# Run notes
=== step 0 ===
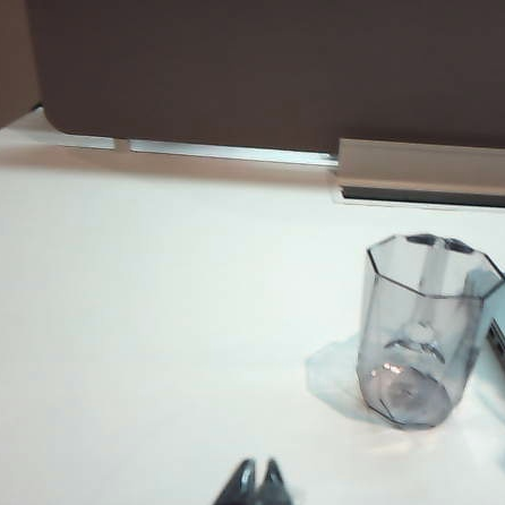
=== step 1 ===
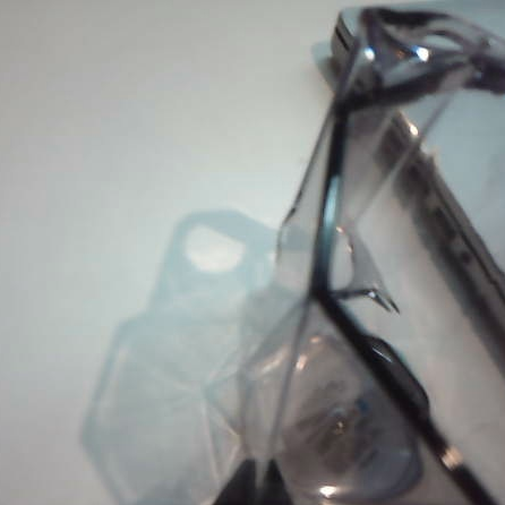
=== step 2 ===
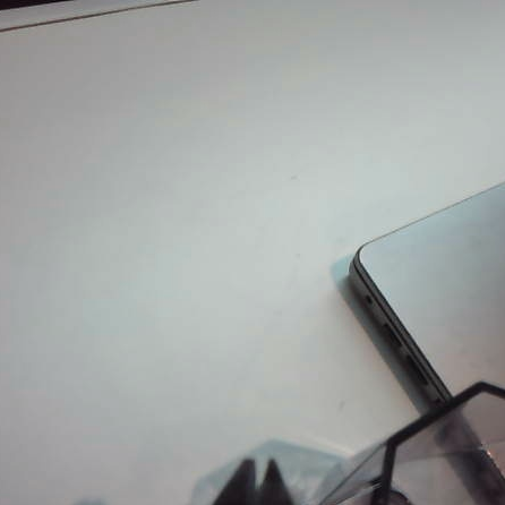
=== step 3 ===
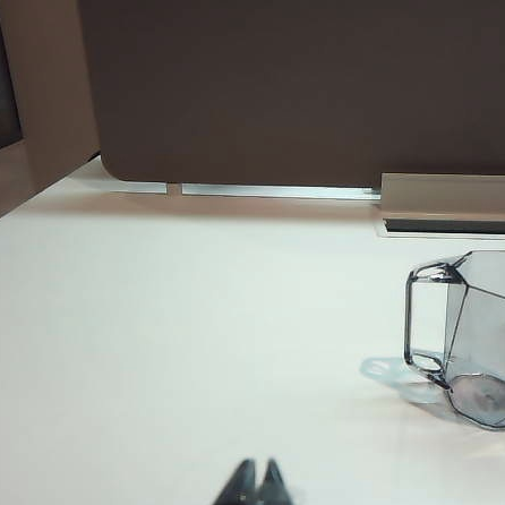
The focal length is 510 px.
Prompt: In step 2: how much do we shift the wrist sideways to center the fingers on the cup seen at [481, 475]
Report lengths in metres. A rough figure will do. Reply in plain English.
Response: The left/right displacement of the cup seen at [481, 475] relative to the tool tip is 0.08 metres to the right.

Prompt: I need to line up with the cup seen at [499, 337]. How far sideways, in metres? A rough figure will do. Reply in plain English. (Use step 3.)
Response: Measured sideways from the fingers, the position of the cup seen at [499, 337] is 0.12 metres to the right.

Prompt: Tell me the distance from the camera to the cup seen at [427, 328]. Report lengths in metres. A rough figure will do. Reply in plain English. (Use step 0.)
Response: Measured from the camera, the cup seen at [427, 328] is 0.29 metres away.

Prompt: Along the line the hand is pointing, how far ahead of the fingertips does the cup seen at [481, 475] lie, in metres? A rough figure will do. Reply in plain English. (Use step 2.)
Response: Projected onto the approach axis, the distance from the fingertips to the cup seen at [481, 475] comes to 0.09 metres.

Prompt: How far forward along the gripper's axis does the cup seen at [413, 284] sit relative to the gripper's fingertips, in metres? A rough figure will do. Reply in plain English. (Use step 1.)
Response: The cup seen at [413, 284] lies ahead of the gripper tips, along the gripper axis, by 0.10 metres.

